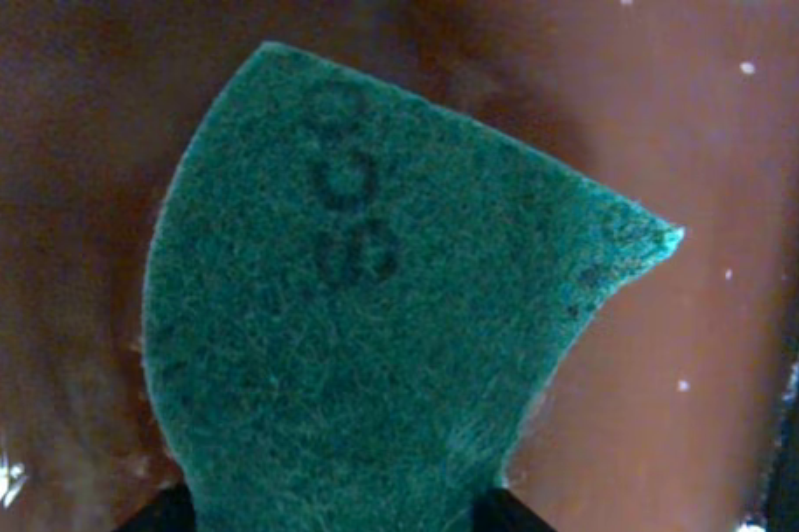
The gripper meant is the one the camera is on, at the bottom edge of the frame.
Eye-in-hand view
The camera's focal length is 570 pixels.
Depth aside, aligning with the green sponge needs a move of 8 mm to the right and 43 mm up.
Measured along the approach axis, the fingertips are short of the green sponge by 7 mm.
